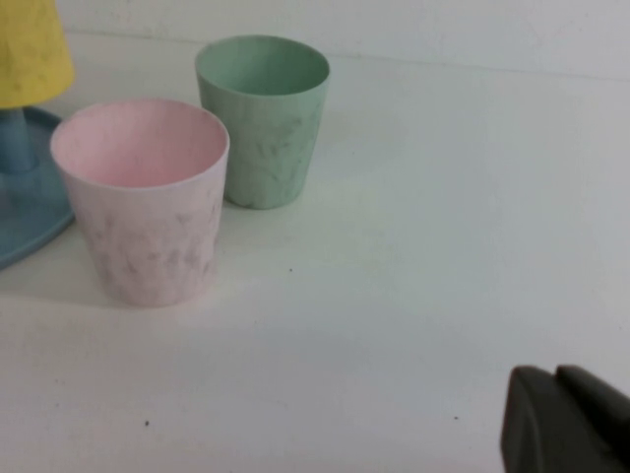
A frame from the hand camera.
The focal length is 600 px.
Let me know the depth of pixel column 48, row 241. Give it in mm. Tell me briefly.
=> Pixel column 48, row 241 sits 338 mm from the camera.
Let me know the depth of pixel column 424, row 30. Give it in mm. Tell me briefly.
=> Pixel column 424, row 30 sits 572 mm from the camera.
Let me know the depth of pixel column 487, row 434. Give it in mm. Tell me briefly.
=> Pixel column 487, row 434 sits 281 mm from the camera.
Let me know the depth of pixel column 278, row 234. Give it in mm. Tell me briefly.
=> Pixel column 278, row 234 sits 369 mm from the camera.
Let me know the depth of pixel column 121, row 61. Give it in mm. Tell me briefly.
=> Pixel column 121, row 61 sits 523 mm from the camera.
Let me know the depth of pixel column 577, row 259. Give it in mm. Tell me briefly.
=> Pixel column 577, row 259 sits 381 mm from the camera.
